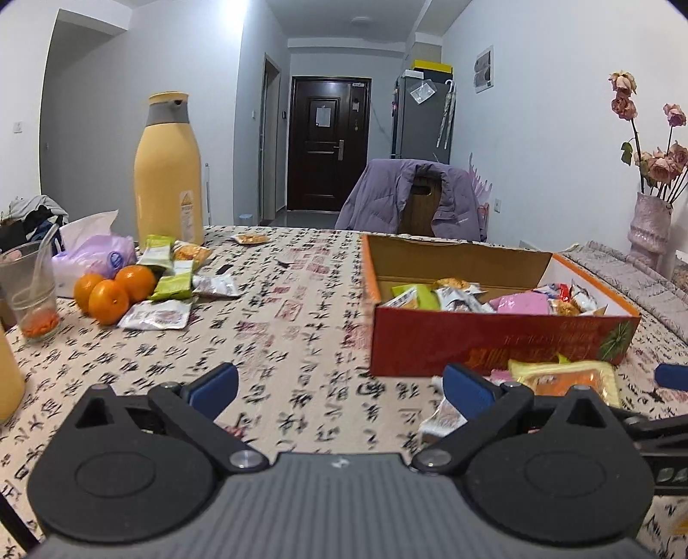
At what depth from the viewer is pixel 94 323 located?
30.0 centimetres

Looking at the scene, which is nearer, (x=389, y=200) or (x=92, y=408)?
(x=92, y=408)

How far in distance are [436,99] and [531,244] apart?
195.9cm

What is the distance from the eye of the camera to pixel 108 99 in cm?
213.3

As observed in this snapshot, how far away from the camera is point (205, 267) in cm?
48.3

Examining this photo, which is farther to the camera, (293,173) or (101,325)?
(293,173)

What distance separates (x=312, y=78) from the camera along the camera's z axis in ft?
12.843

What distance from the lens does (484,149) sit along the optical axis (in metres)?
2.011

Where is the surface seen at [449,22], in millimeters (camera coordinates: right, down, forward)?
(1109, -2733, 2337)

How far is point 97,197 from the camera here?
8.240 feet

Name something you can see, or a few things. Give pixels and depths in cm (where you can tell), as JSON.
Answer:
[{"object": "purple tissue pack", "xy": [93, 254], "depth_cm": 35.4}, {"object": "plastic cup", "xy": [29, 287]}, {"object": "oranges", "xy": [114, 287], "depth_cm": 30.4}, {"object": "tall yellow bottle", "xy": [167, 171], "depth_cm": 47.7}, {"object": "open red cardboard box", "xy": [495, 339], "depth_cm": 25.1}, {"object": "purple jacket", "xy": [386, 191], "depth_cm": 121.6}]

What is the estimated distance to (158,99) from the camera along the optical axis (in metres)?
0.435

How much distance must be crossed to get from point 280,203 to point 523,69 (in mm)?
3686

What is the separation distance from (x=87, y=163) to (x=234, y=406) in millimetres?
3591

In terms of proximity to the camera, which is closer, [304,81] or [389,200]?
[389,200]

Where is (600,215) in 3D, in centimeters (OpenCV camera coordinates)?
(97.8, -27.1, 90.2)

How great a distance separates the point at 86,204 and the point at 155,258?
3.364 metres

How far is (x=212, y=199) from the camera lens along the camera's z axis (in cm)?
259.1
